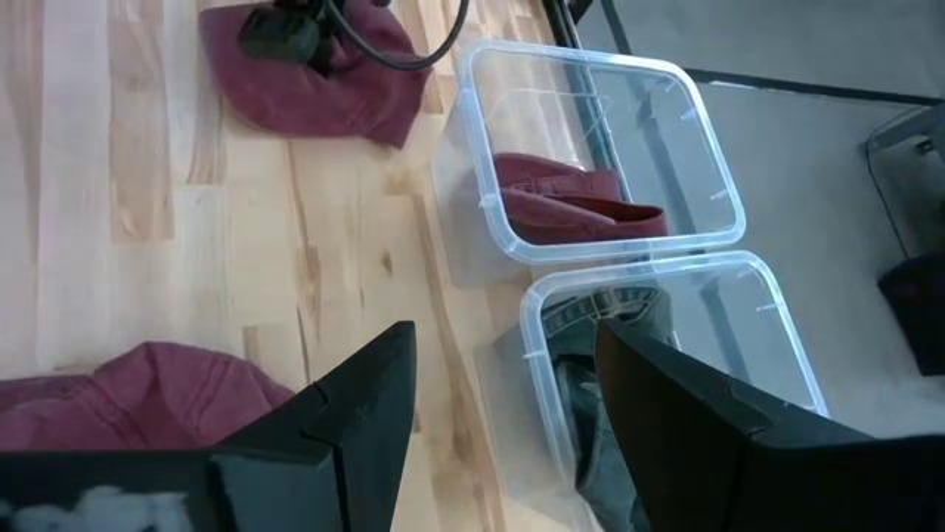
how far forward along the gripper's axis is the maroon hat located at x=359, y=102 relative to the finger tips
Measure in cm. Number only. 39.9
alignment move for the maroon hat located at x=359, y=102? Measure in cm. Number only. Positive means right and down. -12.0, -3.7
